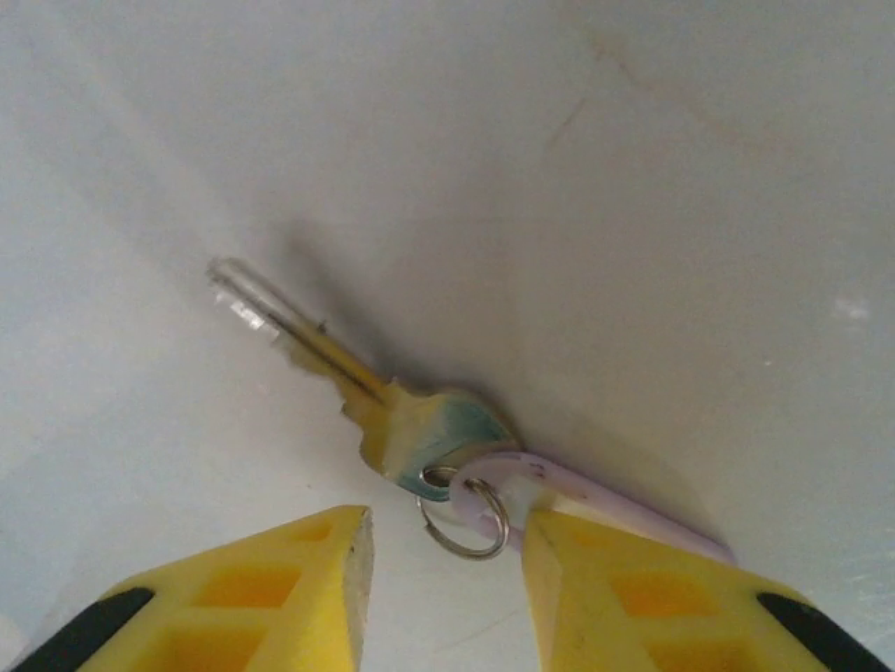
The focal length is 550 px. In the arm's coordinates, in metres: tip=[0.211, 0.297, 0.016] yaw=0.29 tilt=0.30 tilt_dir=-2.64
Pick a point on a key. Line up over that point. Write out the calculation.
Key: at (367, 399)
Going straight down, the gripper lands at: (458, 516)
Error right in the picture ≈ -0.015 m
Error up in the picture ≈ 0.024 m
Picture right, in the arm's axes = (cos(yaw), sin(yaw)) = (cos(0.29), sin(0.29)) = (0.958, 0.286)
Picture up, in the arm's axes = (-sin(yaw), cos(yaw)) = (-0.286, 0.958)
Move = error right * picture right + error up * picture up = -0.015 * (0.958, 0.286) + 0.024 * (-0.286, 0.958) = (-0.021, 0.019) m
New position = tip + move = (0.211, 0.297) + (-0.021, 0.019) = (0.190, 0.316) m
Distance to move = sqrt((-0.021)^2 + 0.019^2) = 0.028 m
Already lined up (within 0.02 m)? 0.028 >= 0.02, so no
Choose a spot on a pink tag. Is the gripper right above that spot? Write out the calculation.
Pink tag: at (602, 501)
Going straight down, the gripper lands at: (458, 516)
Error right in the picture ≈ 0.023 m
Error up in the picture ≈ 0.013 m
Picture right, in the arm's axes = (cos(yaw), sin(yaw)) = (cos(0.29), sin(0.29)) = (0.958, 0.286)
Picture up, in the arm's axes = (-sin(yaw), cos(yaw)) = (-0.286, 0.958)
Move = error right * picture right + error up * picture up = 0.023 * (0.958, 0.286) + 0.013 * (-0.286, 0.958) = (0.018, 0.019) m
New position = tip + move = (0.211, 0.297) + (0.018, 0.019) = (0.229, 0.316) m
Distance to move = sqrt(0.018^2 + 0.019^2) = 0.026 m
Lined up (within 0.02 m)? 0.026 >= 0.02, so no
